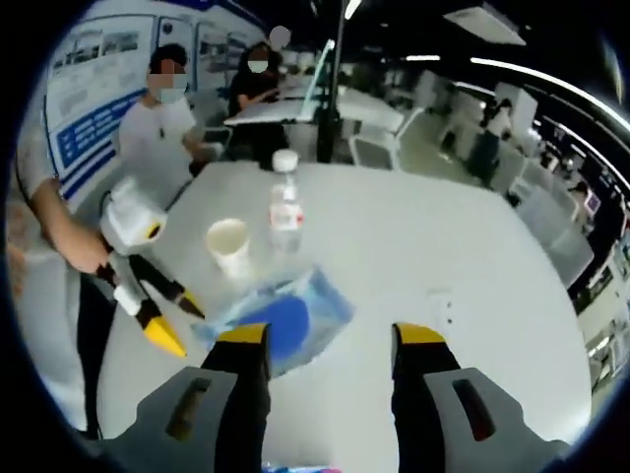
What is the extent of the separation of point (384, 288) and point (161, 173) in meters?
0.585

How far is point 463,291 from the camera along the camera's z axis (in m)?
0.328

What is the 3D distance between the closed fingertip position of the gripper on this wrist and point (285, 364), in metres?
0.155

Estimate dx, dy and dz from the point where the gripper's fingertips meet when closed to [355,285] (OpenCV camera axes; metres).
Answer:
(0.036, 0.034, 0.201)

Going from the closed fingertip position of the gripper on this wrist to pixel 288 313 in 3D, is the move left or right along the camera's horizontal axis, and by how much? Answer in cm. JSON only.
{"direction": "left", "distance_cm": 6.4}

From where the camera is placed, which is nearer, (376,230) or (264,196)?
(376,230)

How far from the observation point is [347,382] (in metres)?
0.213

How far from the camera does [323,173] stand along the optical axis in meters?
0.595

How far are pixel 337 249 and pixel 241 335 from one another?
0.996 ft

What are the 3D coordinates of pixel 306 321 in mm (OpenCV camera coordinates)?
(-27, 123, 262)

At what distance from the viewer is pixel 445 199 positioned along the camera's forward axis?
1.879 feet

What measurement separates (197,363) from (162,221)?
191 mm

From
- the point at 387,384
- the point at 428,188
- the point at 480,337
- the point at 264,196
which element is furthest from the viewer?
the point at 428,188

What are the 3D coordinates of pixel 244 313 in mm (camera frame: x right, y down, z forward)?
(-117, 119, 265)

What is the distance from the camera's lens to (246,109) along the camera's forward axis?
0.649m

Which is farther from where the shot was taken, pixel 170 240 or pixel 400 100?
pixel 400 100

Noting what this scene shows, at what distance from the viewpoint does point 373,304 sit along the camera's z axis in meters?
0.304

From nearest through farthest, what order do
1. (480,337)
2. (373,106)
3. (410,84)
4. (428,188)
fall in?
1. (480,337)
2. (428,188)
3. (373,106)
4. (410,84)

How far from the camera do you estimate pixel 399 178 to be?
62.7 centimetres

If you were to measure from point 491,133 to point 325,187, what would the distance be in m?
3.282

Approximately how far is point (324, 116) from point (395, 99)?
413.8cm

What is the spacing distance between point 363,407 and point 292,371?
103 millimetres

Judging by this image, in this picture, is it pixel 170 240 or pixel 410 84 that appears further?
pixel 410 84

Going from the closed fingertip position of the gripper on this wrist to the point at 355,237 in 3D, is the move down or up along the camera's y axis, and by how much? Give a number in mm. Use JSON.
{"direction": "up", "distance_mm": 40}

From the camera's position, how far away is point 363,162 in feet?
4.152

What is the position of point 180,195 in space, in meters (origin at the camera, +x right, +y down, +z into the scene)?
(-0.405, -0.096, 0.471)

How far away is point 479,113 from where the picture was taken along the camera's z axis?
2.670 metres
